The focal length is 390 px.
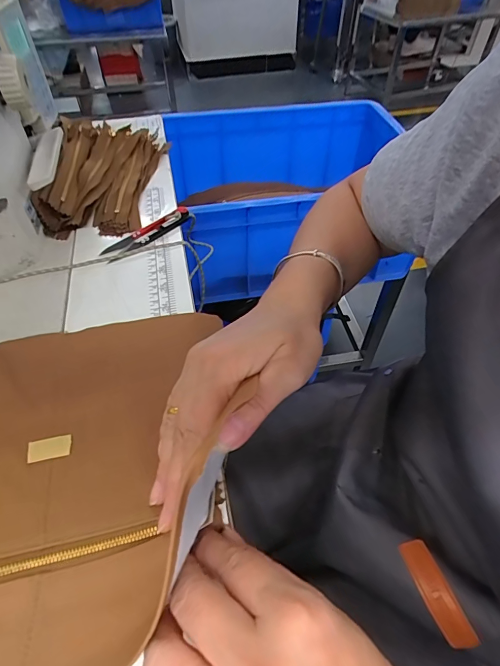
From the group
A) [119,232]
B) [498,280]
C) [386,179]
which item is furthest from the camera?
[119,232]

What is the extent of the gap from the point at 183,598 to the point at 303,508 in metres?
0.274

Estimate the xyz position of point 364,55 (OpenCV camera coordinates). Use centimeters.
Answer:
(66.3, -160.9, 225.1)

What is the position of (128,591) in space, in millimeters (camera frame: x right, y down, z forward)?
(-62, 132, 198)

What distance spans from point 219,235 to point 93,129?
0.723ft

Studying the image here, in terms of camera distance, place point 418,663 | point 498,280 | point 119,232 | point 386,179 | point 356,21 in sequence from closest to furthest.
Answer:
point 498,280 < point 418,663 < point 386,179 < point 119,232 < point 356,21

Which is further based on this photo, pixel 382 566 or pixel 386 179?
pixel 386 179

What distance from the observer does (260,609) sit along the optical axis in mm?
158

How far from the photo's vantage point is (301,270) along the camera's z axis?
304 millimetres

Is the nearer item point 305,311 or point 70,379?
point 305,311

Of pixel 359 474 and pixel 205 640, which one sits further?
pixel 359 474

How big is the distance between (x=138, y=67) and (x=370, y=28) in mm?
1348

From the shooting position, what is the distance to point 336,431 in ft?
1.405

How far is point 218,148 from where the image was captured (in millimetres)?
807

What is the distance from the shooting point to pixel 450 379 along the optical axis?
9.96 inches

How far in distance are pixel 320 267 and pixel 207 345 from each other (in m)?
0.122

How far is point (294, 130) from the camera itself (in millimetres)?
796

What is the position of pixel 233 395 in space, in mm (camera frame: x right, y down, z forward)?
(-9, 34, 212)

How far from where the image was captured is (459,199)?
265 mm

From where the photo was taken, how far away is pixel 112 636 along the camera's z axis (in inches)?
7.21

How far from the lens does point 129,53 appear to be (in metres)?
2.090

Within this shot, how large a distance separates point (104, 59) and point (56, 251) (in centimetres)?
226.1

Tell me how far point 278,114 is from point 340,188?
47.2cm
